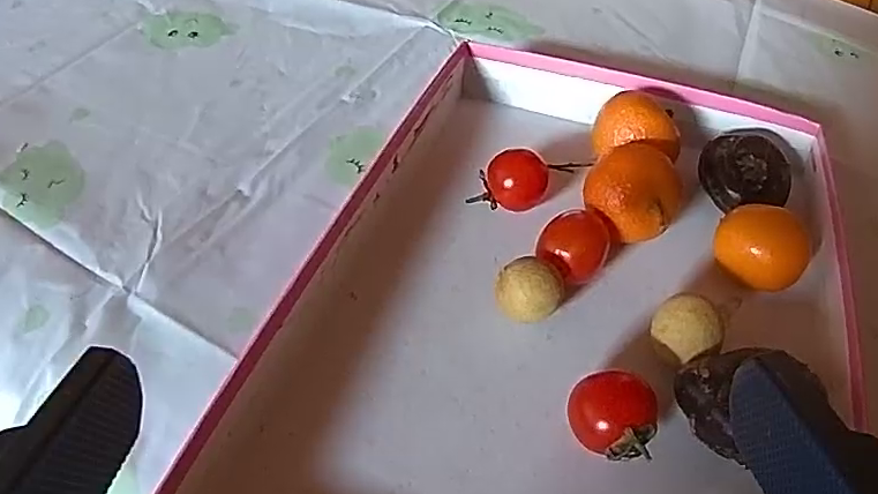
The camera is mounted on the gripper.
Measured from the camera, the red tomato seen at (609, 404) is 20 cm away.
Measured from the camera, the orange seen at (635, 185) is 26 cm away.
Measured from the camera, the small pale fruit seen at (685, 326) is 22 cm away.
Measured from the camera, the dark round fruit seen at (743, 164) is 29 cm away.
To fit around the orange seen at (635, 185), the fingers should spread 4 cm.
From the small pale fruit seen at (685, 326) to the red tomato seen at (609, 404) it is 4 cm.
